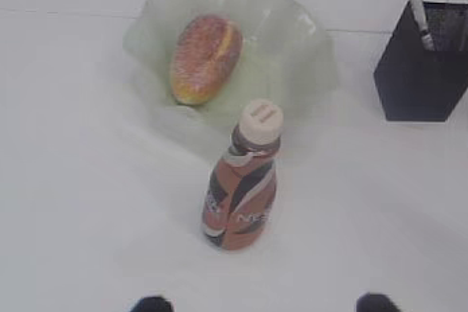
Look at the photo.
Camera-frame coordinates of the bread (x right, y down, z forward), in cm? (-4.4, -11.8, 65.7)
